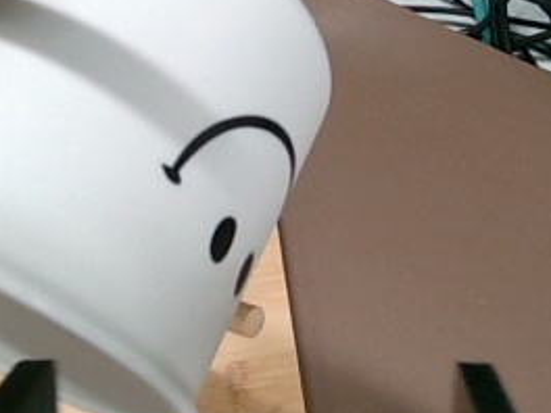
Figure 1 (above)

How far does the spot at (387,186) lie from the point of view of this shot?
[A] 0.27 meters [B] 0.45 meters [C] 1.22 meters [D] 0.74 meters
[B] 0.45 meters
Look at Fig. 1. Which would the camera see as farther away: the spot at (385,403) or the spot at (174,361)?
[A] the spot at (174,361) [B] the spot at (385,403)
[B] the spot at (385,403)
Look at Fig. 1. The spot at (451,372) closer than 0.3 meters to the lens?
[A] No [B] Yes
[A] No
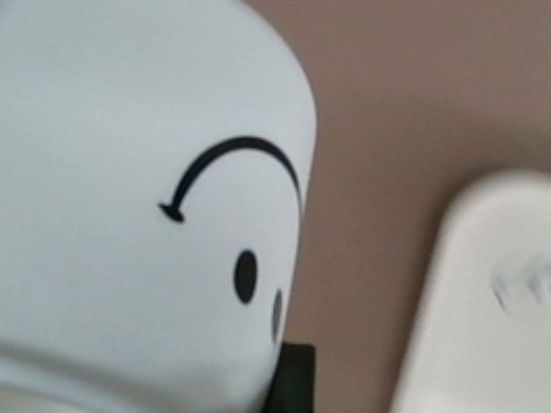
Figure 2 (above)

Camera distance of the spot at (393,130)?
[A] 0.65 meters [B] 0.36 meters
[B] 0.36 meters
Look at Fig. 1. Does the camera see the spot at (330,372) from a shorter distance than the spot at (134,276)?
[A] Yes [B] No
[B] No
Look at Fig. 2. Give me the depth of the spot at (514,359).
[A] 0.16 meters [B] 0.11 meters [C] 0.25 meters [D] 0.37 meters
[D] 0.37 meters
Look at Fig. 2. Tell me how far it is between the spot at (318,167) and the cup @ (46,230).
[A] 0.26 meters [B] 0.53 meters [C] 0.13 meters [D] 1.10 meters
[A] 0.26 meters
